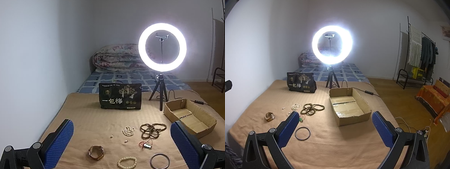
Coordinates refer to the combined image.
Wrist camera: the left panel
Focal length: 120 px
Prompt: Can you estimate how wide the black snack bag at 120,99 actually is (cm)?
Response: 14.4 cm

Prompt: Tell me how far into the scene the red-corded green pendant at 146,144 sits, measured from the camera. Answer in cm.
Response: 41.2 cm

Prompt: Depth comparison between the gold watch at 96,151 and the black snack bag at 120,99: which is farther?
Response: the black snack bag

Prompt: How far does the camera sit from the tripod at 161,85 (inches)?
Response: 25.2 in

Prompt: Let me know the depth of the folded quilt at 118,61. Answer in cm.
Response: 135.5 cm

